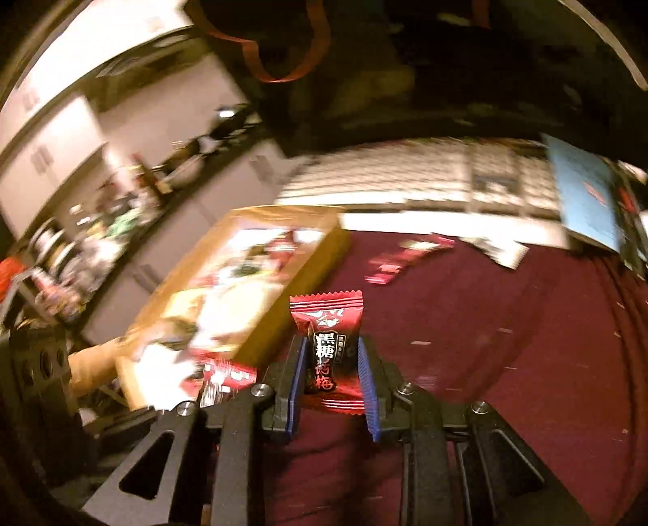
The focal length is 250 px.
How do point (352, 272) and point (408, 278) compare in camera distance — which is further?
point (352, 272)

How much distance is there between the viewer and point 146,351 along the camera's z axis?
303 millimetres

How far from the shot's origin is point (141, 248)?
793 millimetres

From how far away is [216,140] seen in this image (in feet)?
4.150

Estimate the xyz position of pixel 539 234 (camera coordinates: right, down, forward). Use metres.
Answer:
(0.219, -0.045, 0.190)

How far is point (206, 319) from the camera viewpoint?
283mm

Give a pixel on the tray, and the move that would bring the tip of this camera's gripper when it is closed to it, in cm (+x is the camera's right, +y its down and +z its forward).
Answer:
(275, 317), offset (-5.1, 0.0, 9.4)

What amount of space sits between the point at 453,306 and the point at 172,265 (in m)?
1.067

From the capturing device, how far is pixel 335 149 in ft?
1.325

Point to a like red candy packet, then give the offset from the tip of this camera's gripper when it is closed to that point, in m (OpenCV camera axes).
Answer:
(330,356), offset (-0.001, 0.000, -0.018)

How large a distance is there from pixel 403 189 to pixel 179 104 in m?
1.719

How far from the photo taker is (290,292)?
0.766ft

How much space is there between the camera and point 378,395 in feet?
0.229

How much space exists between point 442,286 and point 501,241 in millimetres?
80

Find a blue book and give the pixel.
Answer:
[587, 194]

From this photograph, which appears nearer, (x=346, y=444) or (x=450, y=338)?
(x=346, y=444)

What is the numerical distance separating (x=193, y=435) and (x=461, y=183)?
317mm

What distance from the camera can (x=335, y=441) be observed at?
0.152 metres

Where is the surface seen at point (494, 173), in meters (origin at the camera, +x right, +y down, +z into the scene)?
(0.199, -0.125, 0.235)

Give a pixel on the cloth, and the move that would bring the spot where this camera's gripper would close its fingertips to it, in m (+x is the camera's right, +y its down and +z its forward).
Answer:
(527, 344), offset (0.147, 0.014, 0.010)

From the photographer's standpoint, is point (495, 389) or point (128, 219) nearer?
point (495, 389)
